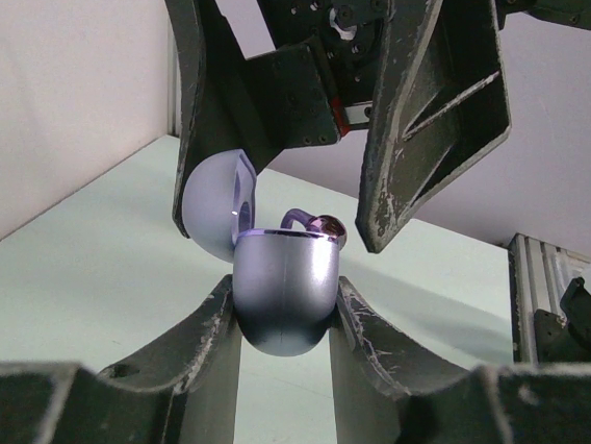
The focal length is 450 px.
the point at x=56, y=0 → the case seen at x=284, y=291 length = 63.7 centimeters
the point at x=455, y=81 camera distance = 16.1 centimeters
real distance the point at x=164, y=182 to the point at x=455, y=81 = 68.9 centimeters
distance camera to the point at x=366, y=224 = 13.2 centimeters
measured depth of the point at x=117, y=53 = 72.6 centimeters
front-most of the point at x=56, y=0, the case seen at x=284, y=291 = The case seen at x=284, y=291
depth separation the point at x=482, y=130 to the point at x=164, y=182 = 62.1 centimeters
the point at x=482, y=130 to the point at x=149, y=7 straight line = 75.6 centimeters
